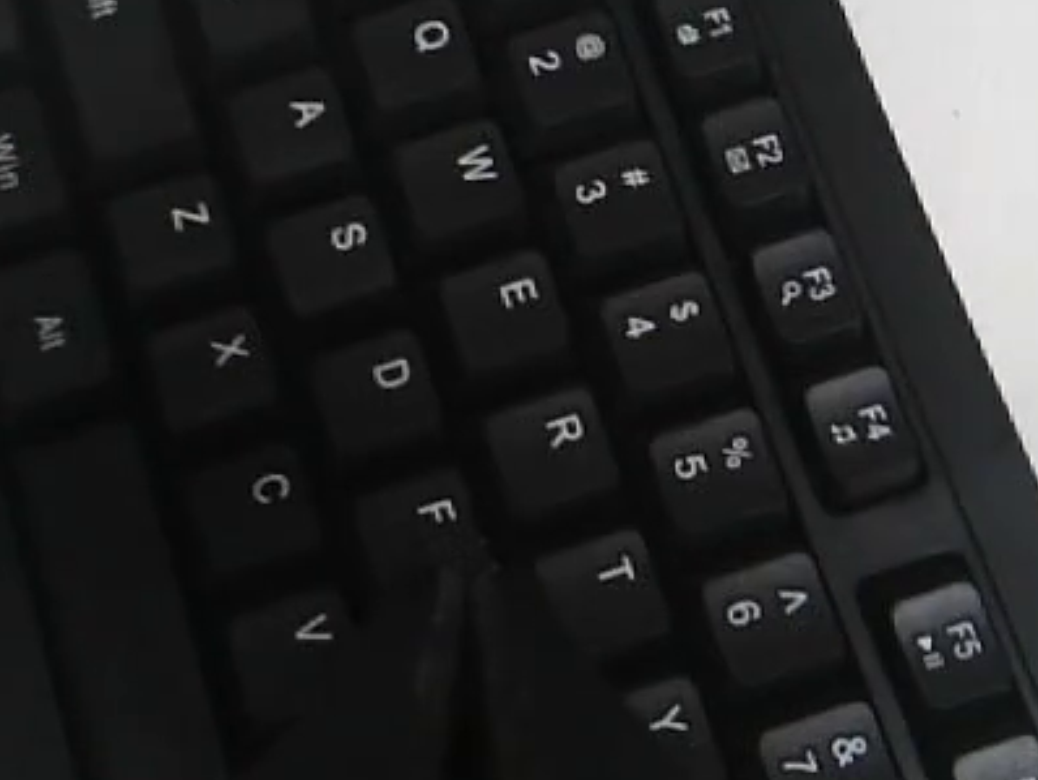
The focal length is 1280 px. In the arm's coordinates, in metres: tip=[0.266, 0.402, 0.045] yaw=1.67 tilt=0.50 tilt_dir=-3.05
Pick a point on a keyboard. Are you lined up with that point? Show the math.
Keyboard: at (332, 186)
Going straight down, the gripper lands at: (454, 689)
Offset right in the picture: about -0.017 m
Offset up in the picture: about 0.065 m
Picture right, in the arm's axes = (cos(yaw), sin(yaw)) = (cos(1.67), sin(1.67)) = (-0.099, 0.995)
Picture up, in the arm's axes = (-sin(yaw), cos(yaw)) = (-0.995, -0.099)
Move = offset right * picture right + offset up * picture up = -0.017 * (-0.099, 0.995) + 0.065 * (-0.995, -0.099) = (-0.063, -0.023) m
Target = tip + move = (0.266, 0.402) + (-0.063, -0.023) = (0.203, 0.379) m
Length of the move = sqrt((-0.063)^2 + (-0.023)^2) = 0.067 m
Lined up (within 0.02 m)? 0.067 >= 0.02, so no
